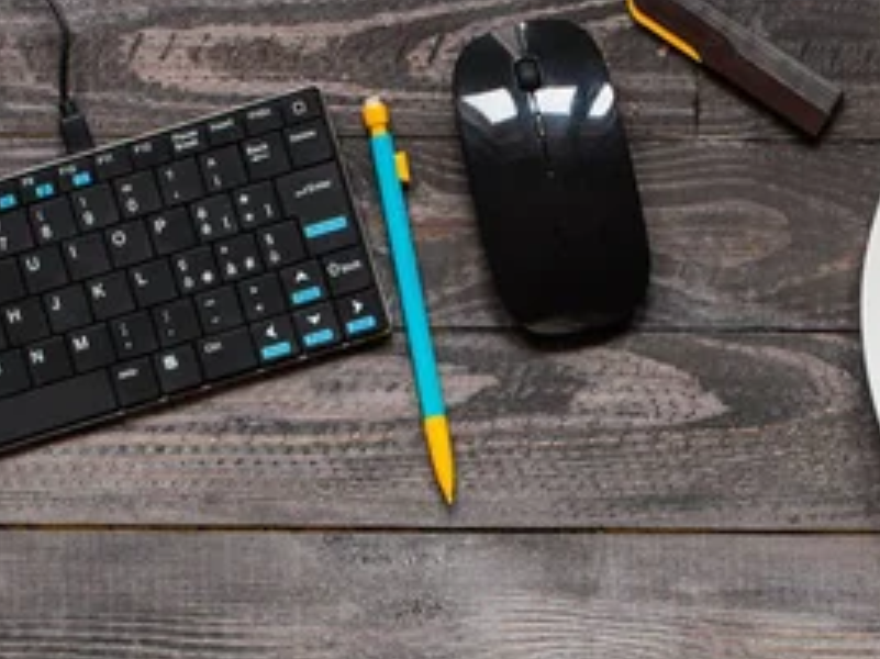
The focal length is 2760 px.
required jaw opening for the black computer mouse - 57 mm.
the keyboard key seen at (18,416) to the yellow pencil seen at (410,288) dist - 152 mm.
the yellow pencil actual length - 153 mm.
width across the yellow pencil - 9 mm.
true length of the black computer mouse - 114 mm.
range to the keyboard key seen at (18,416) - 1021 mm.
